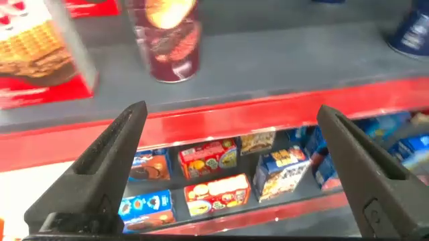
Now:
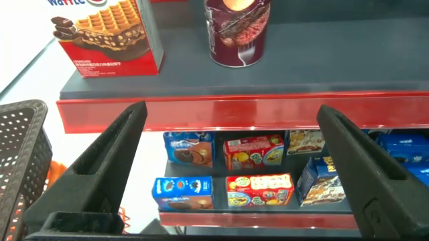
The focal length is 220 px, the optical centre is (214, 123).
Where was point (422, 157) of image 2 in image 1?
hidden
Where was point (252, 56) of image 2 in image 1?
[188, 70]
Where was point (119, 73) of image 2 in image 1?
[46, 100]
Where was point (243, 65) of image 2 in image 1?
[181, 79]
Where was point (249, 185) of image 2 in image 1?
[208, 192]
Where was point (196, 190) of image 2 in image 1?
[154, 207]
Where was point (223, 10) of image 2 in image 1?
[152, 28]
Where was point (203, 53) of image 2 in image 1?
[139, 70]
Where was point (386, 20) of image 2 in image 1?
[303, 28]
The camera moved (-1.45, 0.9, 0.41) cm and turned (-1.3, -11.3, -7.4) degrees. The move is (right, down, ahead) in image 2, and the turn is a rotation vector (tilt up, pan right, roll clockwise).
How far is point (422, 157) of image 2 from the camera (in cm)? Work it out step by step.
Match in image 1: hidden, so can't triangulate
Depth ≈ 46.2 cm
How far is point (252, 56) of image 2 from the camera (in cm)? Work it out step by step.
Match in image 1: (188, 70)
Lens distortion: small
Corrected for the turn = (188, 70) rotated by (1.3, 11.3, 7.4) degrees = (239, 65)
Disparity in x = 239 − 252 = -13 px
Pixels from centre = 239 − 214 = 25 px
Depth = (focal length × move right − pixels from centre × move ahead) ÷ disparity = (220 × (-1.45) − 25 × 0.41) ÷ (-13) = (-319 − 10.25) ÷ (-13) = -329.25 ÷ (-13) = 25.3 cm
